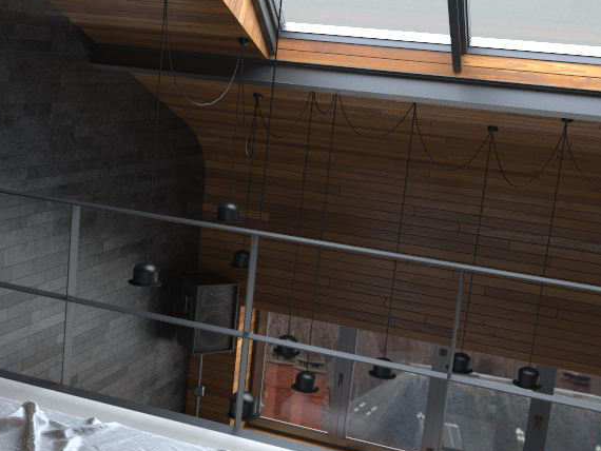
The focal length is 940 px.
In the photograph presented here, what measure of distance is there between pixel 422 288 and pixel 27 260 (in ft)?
12.2

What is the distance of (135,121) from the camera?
7.69 metres

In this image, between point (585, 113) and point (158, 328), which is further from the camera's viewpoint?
point (158, 328)

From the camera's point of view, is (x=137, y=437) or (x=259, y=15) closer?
(x=137, y=437)

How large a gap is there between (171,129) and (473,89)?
3192mm

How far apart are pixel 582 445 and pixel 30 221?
5503mm

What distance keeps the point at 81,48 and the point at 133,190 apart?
4.84 feet

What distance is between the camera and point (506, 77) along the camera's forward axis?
6.05m

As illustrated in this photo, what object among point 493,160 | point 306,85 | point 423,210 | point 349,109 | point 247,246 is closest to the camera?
point 306,85

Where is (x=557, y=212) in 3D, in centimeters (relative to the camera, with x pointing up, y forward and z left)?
(11, 813, -219)

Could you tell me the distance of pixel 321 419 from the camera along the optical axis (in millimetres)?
9667

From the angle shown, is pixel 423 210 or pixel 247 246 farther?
pixel 247 246

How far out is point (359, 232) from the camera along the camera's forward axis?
28.8 feet

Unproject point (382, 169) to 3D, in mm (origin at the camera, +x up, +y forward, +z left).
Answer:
(506, 8437, -730)

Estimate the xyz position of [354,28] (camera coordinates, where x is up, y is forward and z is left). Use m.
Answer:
(1.34, 6.39, -0.37)

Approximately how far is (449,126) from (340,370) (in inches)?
131

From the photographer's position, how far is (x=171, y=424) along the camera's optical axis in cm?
422

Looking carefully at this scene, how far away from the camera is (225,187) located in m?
9.15

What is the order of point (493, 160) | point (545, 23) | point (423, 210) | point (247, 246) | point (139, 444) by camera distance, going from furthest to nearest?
point (247, 246) → point (423, 210) → point (493, 160) → point (545, 23) → point (139, 444)

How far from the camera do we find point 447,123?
7.07 meters

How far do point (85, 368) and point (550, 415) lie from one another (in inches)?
172

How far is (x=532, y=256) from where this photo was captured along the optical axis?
8282 mm

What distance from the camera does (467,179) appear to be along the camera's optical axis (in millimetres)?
8192
